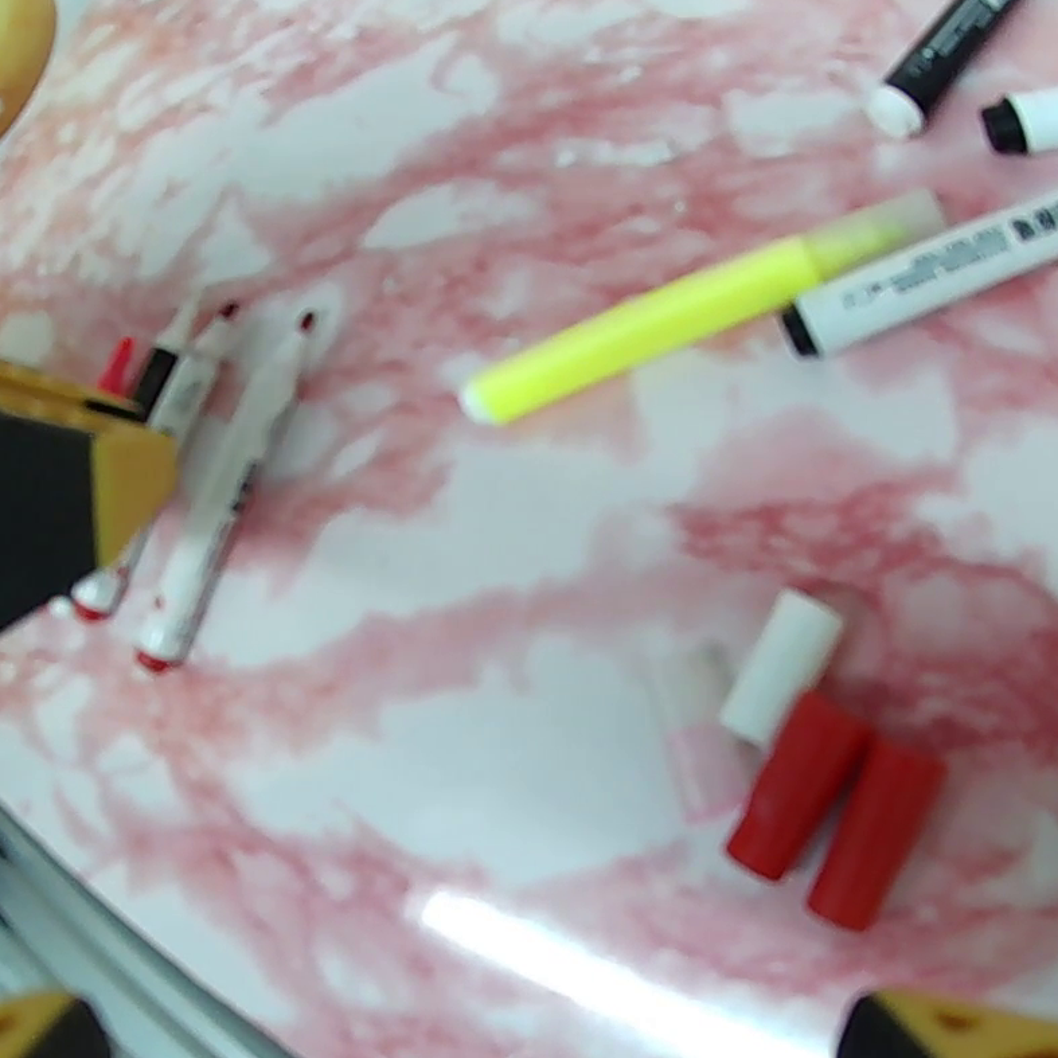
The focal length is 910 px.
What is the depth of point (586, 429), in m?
0.225
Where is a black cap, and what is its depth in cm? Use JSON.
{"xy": [1002, 120], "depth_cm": 15.9}
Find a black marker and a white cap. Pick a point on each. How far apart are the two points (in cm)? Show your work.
Black marker: pixel (912, 92), depth ≈ 17.2 cm
White cap: pixel (799, 641), depth ≈ 17.4 cm
Gap across the image ≈ 14.3 cm
Depth gap = 17.4 - 17.2 = 0.2 cm
Total distance = √(gap across the image² + depth gap²) = √(14.3² + 0.2²) = 14.3 cm
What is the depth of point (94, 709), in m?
0.323
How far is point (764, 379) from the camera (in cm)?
20.0
